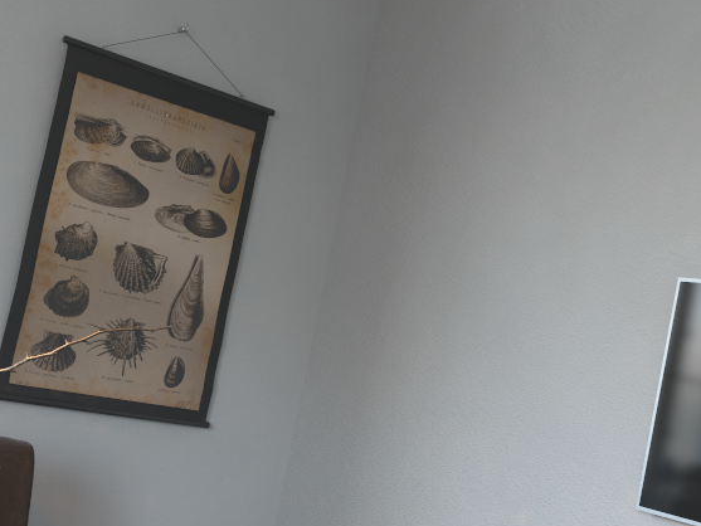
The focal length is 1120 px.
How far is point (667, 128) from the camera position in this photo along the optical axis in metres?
3.06

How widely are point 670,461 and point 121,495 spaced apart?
6.02ft

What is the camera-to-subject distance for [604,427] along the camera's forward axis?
301 cm

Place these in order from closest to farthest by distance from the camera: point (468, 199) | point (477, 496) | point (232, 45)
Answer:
point (477, 496) < point (468, 199) < point (232, 45)

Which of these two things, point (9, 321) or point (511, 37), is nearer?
point (9, 321)

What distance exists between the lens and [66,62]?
3468 mm

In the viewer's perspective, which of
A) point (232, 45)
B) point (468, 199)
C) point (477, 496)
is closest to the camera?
point (477, 496)

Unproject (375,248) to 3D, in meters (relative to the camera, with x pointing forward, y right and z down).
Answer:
(3.96, 0.09, -0.05)

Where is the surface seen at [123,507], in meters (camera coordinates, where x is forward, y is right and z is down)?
(3.71, -0.76, 0.82)

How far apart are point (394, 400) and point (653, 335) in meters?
1.04

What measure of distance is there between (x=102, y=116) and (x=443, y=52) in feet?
3.89

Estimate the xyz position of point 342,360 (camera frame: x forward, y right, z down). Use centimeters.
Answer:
(397, -3, 35)

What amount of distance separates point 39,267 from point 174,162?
574 millimetres

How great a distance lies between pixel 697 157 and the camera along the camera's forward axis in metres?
2.96

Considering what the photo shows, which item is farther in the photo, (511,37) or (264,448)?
(264,448)

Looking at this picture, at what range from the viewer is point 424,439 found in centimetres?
355

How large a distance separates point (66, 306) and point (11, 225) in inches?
11.7

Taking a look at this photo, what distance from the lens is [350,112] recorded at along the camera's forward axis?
165 inches

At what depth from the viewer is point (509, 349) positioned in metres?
3.35

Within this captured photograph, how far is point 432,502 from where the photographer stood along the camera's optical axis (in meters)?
3.47

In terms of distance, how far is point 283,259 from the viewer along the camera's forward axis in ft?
13.3

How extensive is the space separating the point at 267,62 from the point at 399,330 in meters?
1.06

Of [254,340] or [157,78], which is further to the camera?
[254,340]
